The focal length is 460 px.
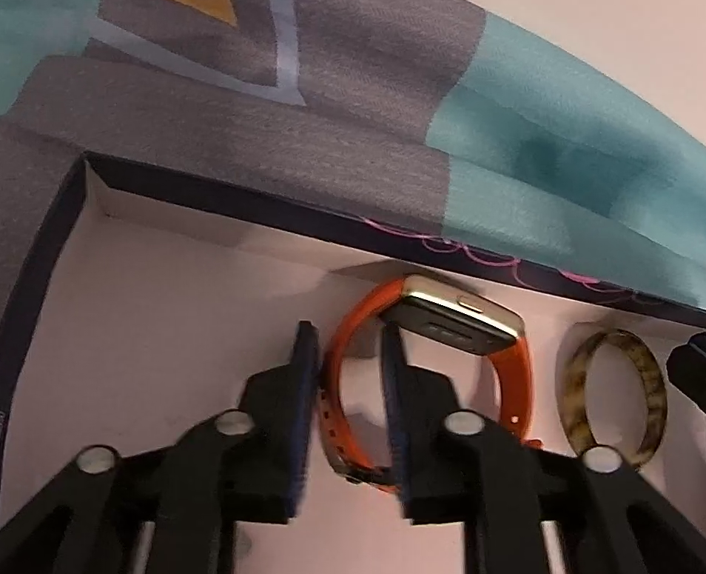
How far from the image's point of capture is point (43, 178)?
11.9 centimetres

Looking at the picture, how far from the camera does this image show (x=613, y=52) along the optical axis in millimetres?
170

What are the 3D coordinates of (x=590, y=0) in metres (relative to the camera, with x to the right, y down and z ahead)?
(0.105, -0.120, 0.149)

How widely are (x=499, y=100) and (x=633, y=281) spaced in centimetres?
10.6

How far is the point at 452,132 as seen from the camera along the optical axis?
0.201 m

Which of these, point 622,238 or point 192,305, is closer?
point 192,305

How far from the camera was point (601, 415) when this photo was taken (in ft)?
0.520

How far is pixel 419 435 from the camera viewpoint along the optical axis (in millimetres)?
80

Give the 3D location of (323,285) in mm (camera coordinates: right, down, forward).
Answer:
(-9, 0, 138)

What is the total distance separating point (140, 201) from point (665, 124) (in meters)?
0.247

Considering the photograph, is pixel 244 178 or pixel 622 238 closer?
pixel 244 178

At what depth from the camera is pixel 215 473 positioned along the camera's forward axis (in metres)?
0.065

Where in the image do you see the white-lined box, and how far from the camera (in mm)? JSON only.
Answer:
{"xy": [45, 278], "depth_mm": 95}

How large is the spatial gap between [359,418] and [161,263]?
0.238 ft

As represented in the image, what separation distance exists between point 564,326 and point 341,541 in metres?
0.110

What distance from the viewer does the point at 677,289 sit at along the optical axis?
7.82 inches

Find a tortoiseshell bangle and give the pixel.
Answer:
(655, 403)

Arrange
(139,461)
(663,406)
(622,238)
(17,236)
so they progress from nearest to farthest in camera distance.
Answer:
(139,461)
(17,236)
(663,406)
(622,238)

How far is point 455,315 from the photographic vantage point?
5.08 inches

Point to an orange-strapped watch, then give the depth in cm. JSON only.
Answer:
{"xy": [519, 375], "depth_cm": 13.5}
